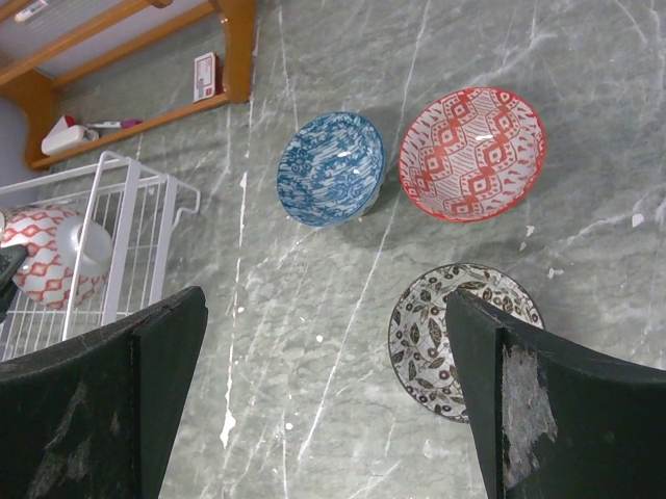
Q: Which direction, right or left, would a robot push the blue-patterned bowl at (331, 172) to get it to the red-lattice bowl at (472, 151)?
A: right
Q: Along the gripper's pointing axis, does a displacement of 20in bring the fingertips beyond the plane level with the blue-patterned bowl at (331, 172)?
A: yes
